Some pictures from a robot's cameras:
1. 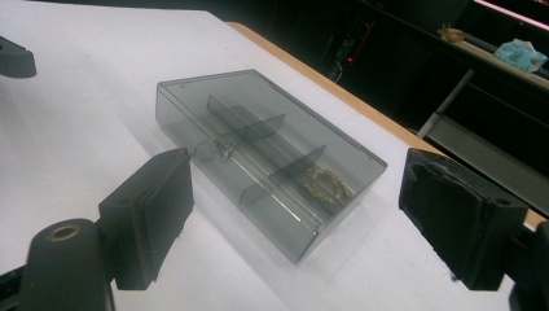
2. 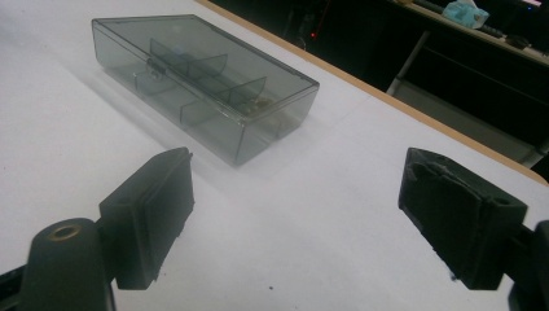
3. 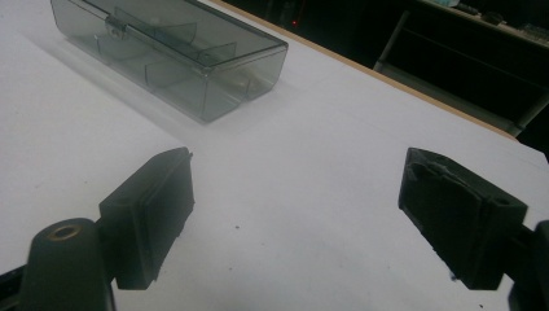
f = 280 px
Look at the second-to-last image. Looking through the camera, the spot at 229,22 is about 51.3 centimetres away.
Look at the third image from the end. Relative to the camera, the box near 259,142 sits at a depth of 30.0 centimetres.
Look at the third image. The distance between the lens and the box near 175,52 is 19.8 centimetres.
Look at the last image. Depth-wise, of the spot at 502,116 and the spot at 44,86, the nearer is the spot at 44,86.
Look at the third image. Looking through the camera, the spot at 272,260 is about 15.0 centimetres away.
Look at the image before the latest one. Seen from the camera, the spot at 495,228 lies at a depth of 6.5 centimetres.
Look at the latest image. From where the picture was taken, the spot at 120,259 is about 6.5 centimetres away.
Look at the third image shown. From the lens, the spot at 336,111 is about 30.4 centimetres away.
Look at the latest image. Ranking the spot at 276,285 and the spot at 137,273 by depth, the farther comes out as the spot at 276,285.
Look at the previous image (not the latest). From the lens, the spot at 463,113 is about 147.9 centimetres away.
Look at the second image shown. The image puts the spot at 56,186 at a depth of 17.0 centimetres.
